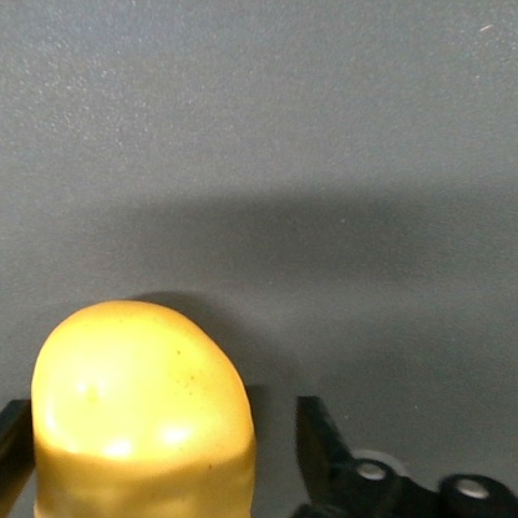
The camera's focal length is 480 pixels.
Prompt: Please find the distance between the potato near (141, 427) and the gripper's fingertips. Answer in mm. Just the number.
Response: 52

